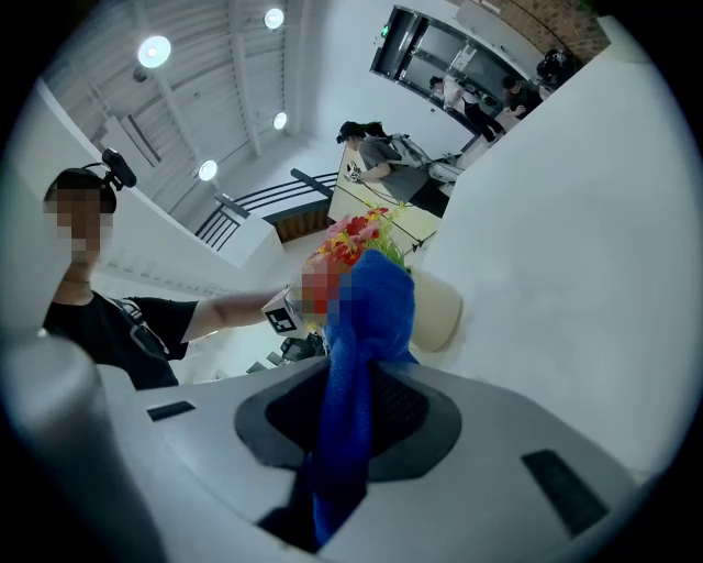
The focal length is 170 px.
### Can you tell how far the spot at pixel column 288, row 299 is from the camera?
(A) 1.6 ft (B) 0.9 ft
(B) 0.9 ft

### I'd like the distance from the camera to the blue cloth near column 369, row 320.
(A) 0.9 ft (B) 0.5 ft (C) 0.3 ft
(C) 0.3 ft

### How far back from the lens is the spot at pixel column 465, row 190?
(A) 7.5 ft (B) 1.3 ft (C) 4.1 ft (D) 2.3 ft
(B) 1.3 ft

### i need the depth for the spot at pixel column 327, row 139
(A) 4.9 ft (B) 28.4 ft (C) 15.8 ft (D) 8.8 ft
(C) 15.8 ft

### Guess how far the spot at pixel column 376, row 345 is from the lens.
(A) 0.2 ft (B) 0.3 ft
(B) 0.3 ft

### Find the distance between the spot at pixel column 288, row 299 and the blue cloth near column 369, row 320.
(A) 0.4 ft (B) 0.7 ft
(B) 0.7 ft

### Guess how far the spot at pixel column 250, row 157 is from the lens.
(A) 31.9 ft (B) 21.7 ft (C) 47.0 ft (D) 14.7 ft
(D) 14.7 ft

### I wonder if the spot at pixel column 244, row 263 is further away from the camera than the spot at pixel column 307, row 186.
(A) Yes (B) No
(B) No

